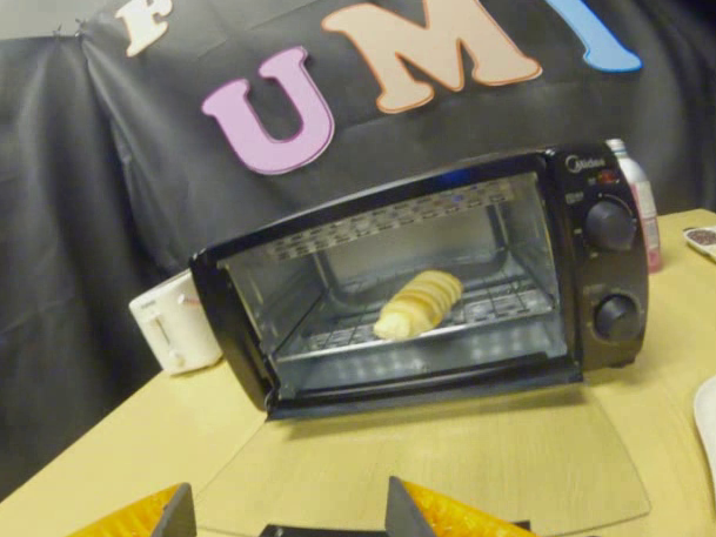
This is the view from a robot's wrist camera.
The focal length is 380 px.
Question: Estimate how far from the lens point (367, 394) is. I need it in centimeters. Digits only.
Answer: 30.0

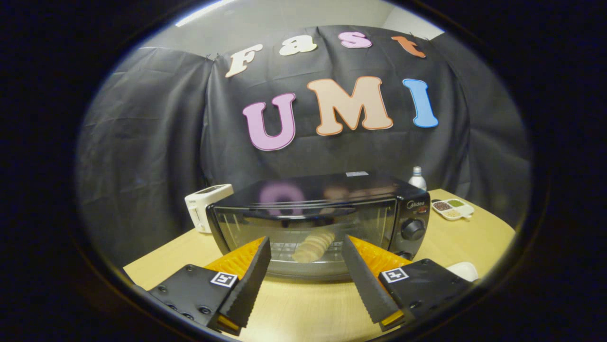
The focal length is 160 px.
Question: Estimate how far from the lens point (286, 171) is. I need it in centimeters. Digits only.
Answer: 73.5

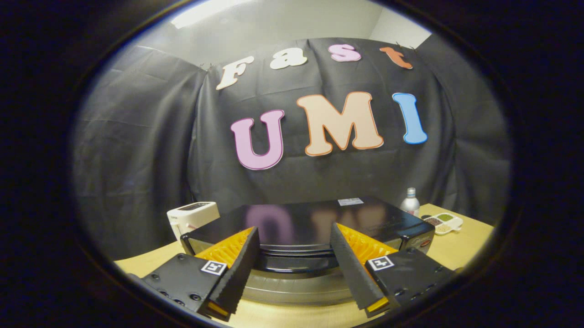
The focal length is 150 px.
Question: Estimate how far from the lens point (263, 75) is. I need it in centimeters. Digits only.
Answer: 67.8

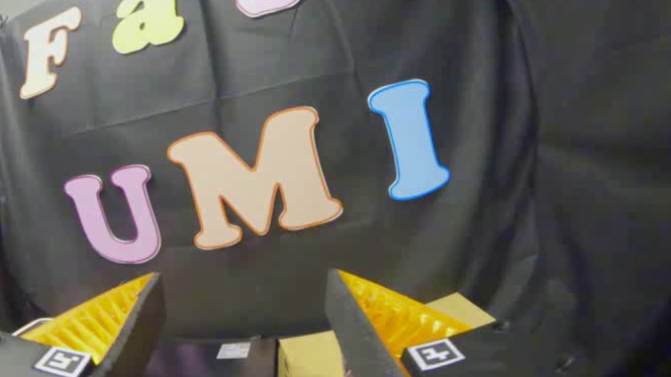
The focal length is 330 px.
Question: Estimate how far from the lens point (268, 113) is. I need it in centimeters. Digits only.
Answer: 71.6

